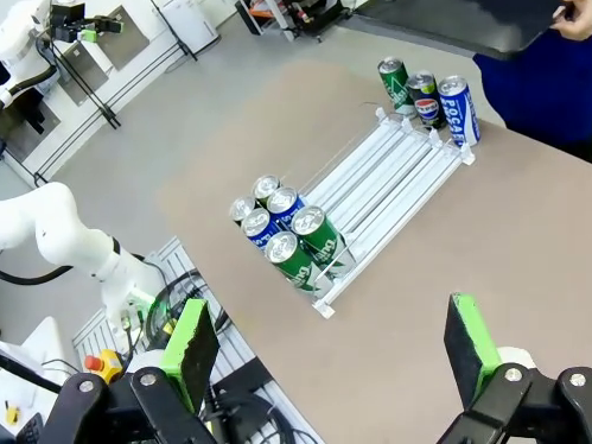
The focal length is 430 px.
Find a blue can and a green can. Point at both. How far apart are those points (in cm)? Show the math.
Blue can: pixel (259, 227), depth ≈ 64.9 cm
Green can: pixel (311, 224), depth ≈ 60.8 cm
Gap in the image plane ≈ 8.4 cm
Depth gap = 64.9 − 60.8 = 4.1 cm
Straight-line distance = √(gap in the image plane² + depth gap²) = √(8.4² + 4.1²) = 9.3 cm
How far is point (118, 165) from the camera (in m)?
3.271
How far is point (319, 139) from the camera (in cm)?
96.1
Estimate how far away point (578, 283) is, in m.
0.530
